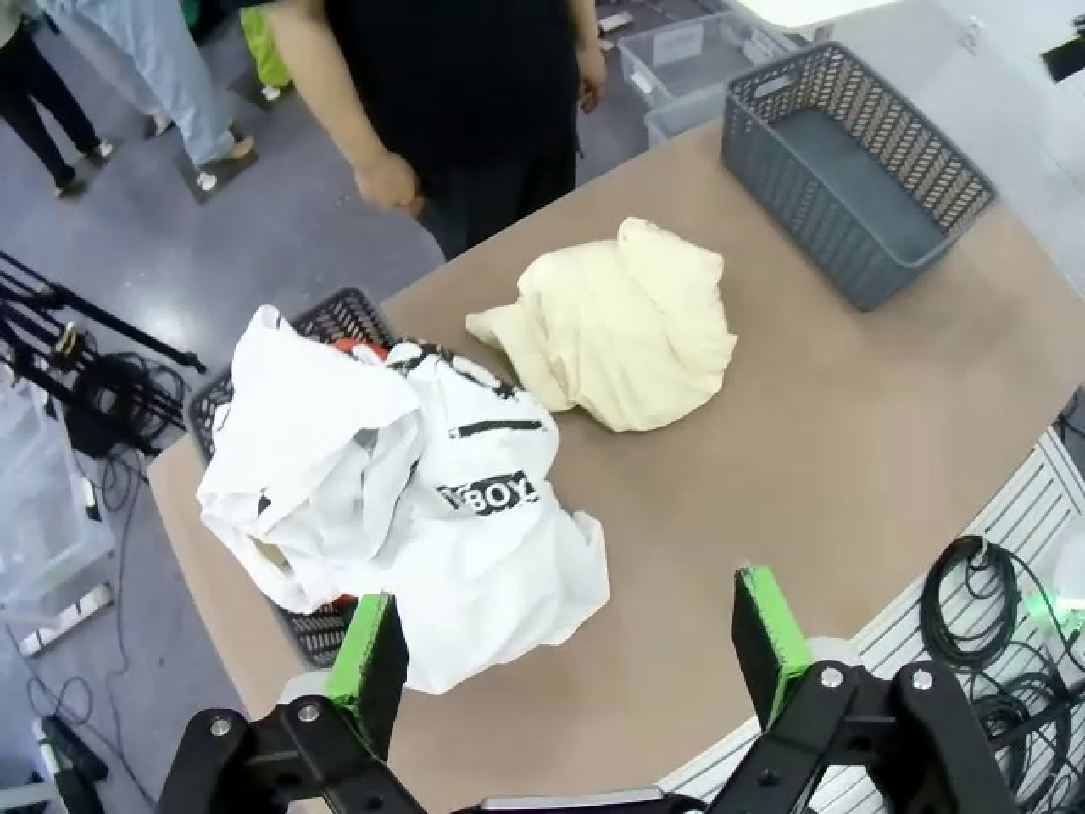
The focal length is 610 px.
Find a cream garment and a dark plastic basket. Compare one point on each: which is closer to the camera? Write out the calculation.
Cream garment: at (616, 331), depth ≈ 59.3 cm
Dark plastic basket: at (875, 194), depth ≈ 68.8 cm
Comparison: 59.3 < 68.8
Answer: cream garment
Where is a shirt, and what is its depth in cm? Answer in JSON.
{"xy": [465, 83], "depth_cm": 71.8}
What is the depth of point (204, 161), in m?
1.838
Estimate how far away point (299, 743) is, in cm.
8.4
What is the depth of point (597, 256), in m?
0.615
